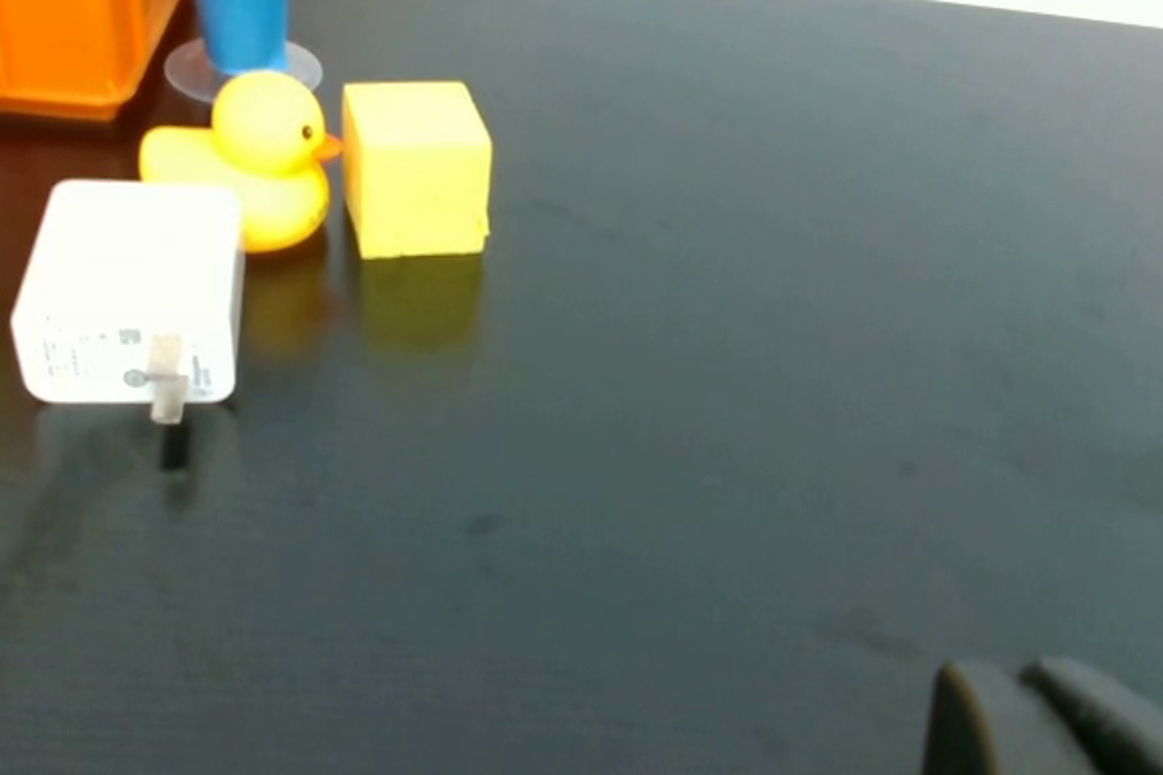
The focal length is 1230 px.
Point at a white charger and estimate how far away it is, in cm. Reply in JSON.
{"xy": [124, 317], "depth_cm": 29.3}
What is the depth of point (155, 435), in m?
0.305
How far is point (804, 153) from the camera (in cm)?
45.7
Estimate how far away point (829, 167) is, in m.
0.452
